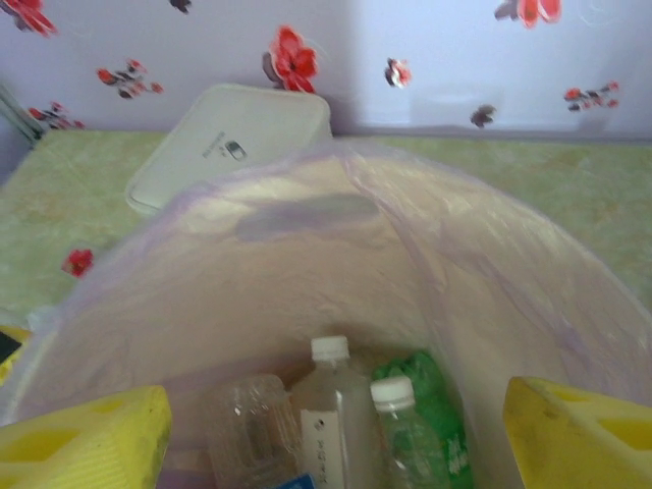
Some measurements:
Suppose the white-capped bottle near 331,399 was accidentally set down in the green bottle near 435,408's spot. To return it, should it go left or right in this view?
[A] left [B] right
A
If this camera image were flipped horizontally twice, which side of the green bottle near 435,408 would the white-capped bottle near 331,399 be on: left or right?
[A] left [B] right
A
